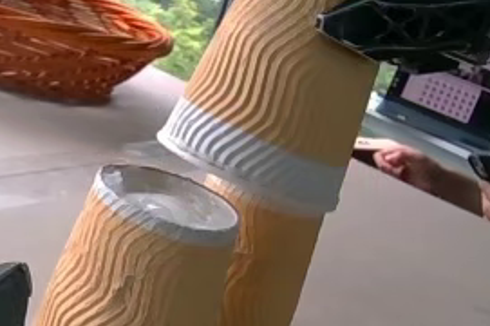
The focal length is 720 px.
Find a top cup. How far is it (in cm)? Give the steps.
Pixel: (268, 116)
Edge pixels: (219, 28), (363, 107)
Size in the image = √((363 − 219)² + (107 − 28)²) = 164 px
Real size ≈ 6.5 cm
Depth = focal length × real size ÷ size in the image = 720 × 6.5 ÷ 164 = 28.5 cm
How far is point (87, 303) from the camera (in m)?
0.239
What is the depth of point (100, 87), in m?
0.638
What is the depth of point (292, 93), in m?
0.268
